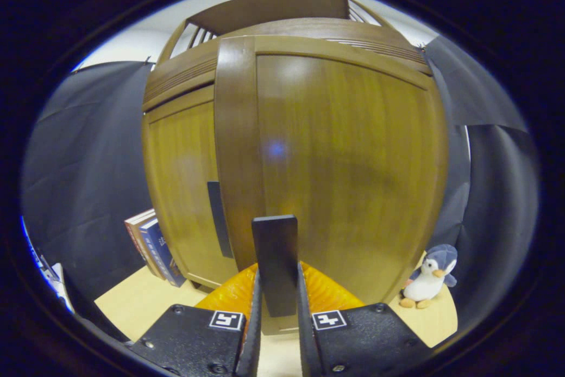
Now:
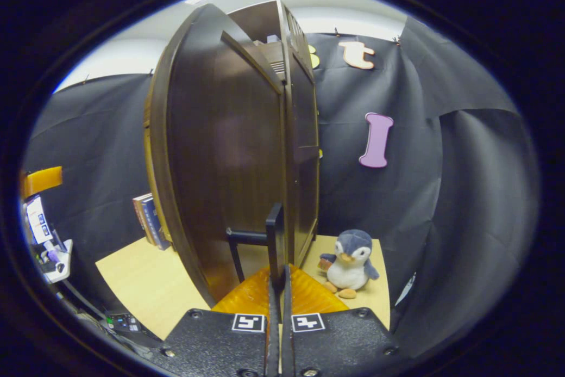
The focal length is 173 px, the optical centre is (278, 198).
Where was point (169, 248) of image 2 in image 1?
[185, 284]
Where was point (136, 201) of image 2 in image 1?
[131, 225]
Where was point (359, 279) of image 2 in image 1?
[437, 290]
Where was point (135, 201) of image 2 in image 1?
[129, 224]
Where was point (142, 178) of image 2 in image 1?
[133, 189]
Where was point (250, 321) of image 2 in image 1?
on the gripper
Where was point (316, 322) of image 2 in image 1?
on the gripper
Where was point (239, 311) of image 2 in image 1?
on the gripper
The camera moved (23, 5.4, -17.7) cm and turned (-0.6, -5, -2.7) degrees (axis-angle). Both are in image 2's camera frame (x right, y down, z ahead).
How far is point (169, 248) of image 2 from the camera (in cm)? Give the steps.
Match in image 1: (185, 284)
Lens distortion: too large to triangulate
Estimated depth: about 68.9 cm
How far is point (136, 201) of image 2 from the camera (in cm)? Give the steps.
Match in image 1: (131, 225)
Lens distortion: too large to triangulate
Estimated depth: about 60.1 cm
